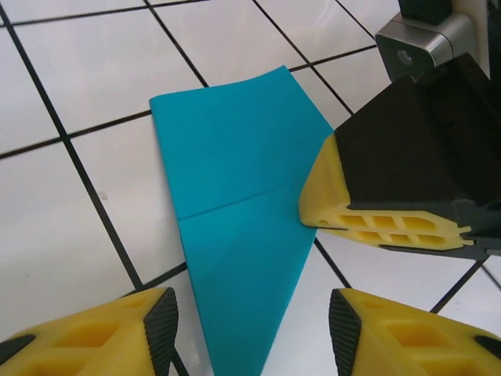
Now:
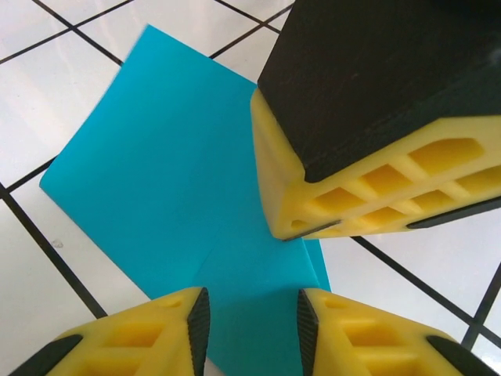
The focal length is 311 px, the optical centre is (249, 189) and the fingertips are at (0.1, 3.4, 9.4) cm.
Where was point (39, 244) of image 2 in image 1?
[88, 191]
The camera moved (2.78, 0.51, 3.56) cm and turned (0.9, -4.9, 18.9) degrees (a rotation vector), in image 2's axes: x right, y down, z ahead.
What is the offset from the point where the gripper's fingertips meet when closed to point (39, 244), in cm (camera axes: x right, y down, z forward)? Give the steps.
In image 1: (88, 191)
Lens distortion: small
Corrected for the turn = (88, 191) rotated by (-0.9, 4.9, -18.9) degrees = (129, 242)
Shift in x = 129 - 39 = 90 px
Pixels from centre = 129 - 249 = -120 px
Depth = (focal length × move right - pixels from centre × move ahead) / shift = (311 × 2.78 - (-120) × 3.56) / 90 = (864.58 - (-427.2)) / 90 = 1291.78 / 90 = 14.4 cm
Right of the camera = (x - centre x) × depth / focal length = (39 - 249) × 14.4 / 311 = -9.7 cm
Down from the camera = (y - centre y) × depth / focal length = (244 - 189) × 14.4 / 311 = 2.5 cm
Offset = (right, down, depth) - fingertips = (-9.7, 2.5, 14.4) - (0.1, 3.4, 9.4) = (-9.8, -0.9, 5.0) cm
If I closed now, would that point be between the fingertips? no
